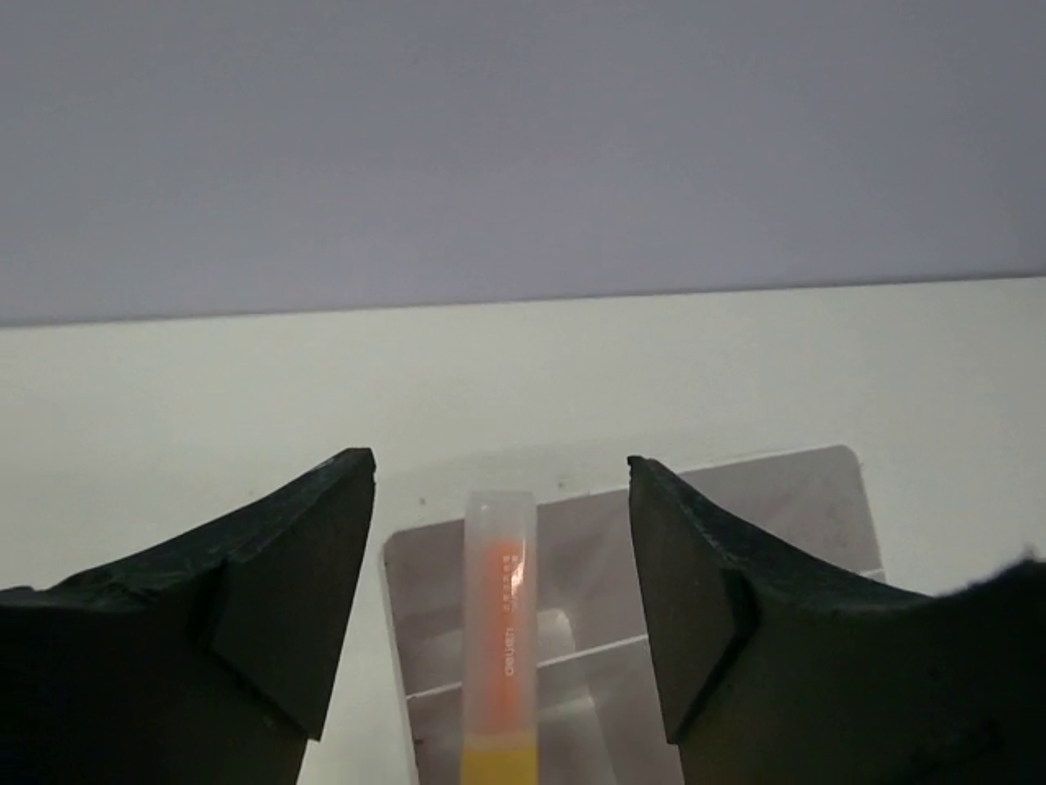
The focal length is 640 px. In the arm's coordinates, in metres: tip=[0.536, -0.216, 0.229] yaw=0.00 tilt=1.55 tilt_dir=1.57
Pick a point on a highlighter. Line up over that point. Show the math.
Highlighter: pixel (499, 679)
Where the gripper would land: (465, 581)
Error right in the picture ~ 0.013 m
Error up in the picture ~ -0.026 m
Picture right, in the arm's axes = (cos(yaw), sin(yaw)) = (cos(0.00), sin(0.00)) = (1.000, 0.000)
Picture up, in the arm's axes = (-sin(yaw), cos(yaw)) = (0.000, 1.000)
Move = error right * picture right + error up * picture up = 0.013 * (1.000, 0.000) + (-0.026) * (0.000, 1.000) = (0.013, -0.026) m
Goal = tip + move = (0.536, -0.216) + (0.013, -0.026) = (0.549, -0.242) m
Length of the move = sqrt(0.013**2 + (-0.026)**2) = 0.029 m
Lined up before the move (within 0.02 m)? 0.029 >= 0.02, so no
